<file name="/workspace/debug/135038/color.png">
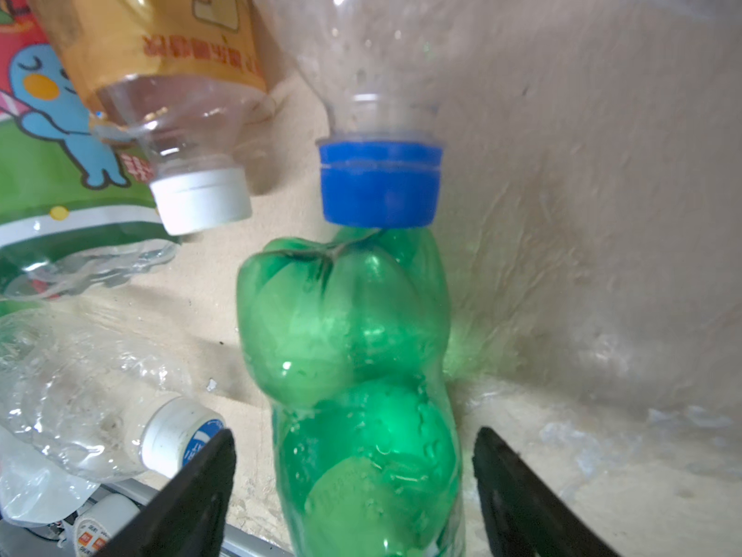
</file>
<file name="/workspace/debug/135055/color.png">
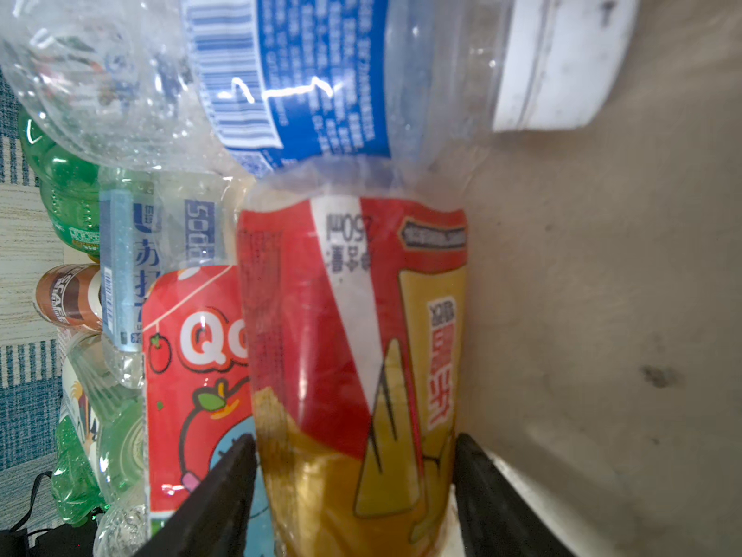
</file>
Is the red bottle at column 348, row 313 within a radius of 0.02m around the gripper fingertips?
no

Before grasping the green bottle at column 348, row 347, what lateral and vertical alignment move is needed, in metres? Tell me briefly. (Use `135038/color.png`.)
Move 0.000m left and 0.040m up.

